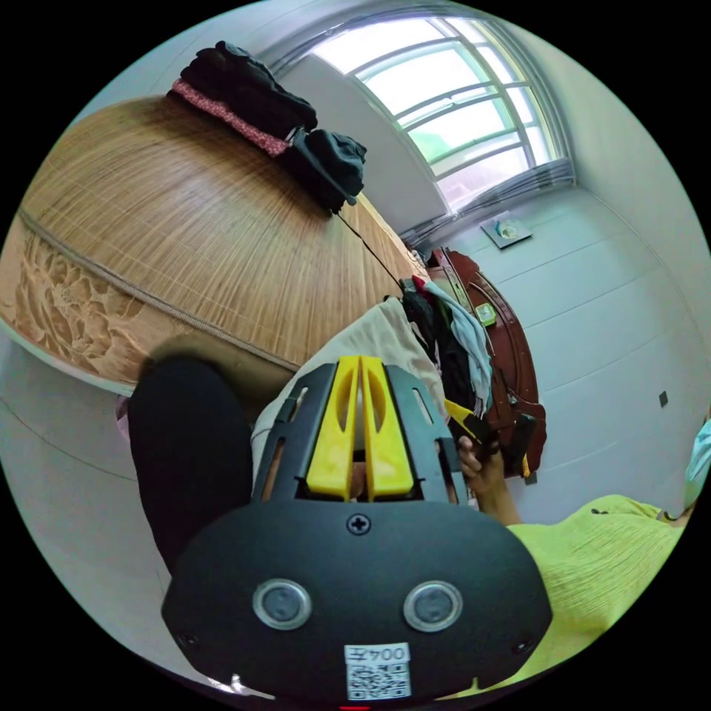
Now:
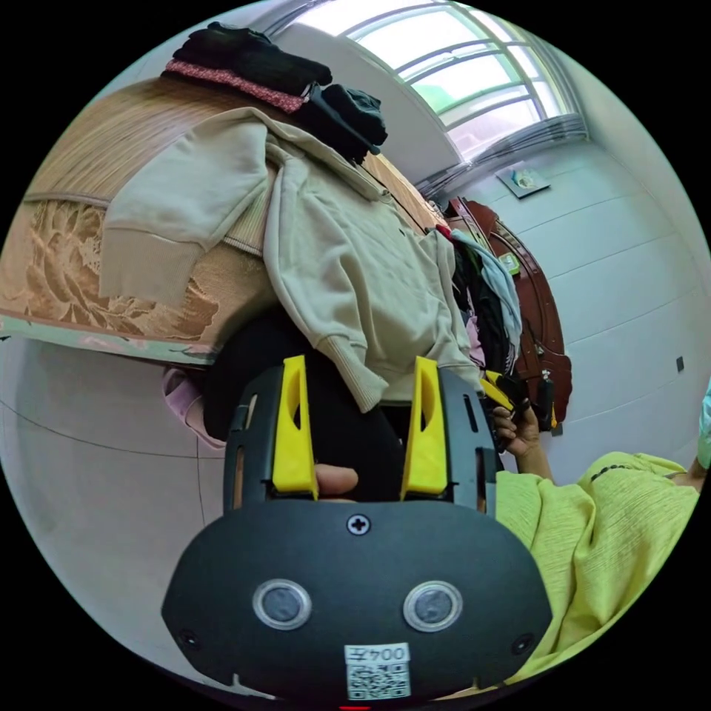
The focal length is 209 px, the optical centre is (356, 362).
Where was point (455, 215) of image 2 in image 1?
[437, 265]
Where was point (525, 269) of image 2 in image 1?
[501, 319]
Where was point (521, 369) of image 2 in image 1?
[492, 419]
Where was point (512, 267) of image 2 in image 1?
[488, 317]
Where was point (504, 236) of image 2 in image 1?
[483, 286]
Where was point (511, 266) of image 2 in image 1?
[487, 317]
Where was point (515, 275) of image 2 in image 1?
[490, 326]
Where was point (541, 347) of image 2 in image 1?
[515, 397]
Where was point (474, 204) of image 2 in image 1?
[456, 254]
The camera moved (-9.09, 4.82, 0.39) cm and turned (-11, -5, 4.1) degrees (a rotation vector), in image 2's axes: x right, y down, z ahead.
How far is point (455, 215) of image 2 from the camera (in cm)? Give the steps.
Same point in image 1: (437, 265)
Lens distortion: too large to triangulate
Estimated depth ≈ 197.5 cm
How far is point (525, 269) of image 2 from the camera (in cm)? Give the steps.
Same point in image 1: (501, 319)
Lens distortion: too large to triangulate
Estimated depth ≈ 151.4 cm
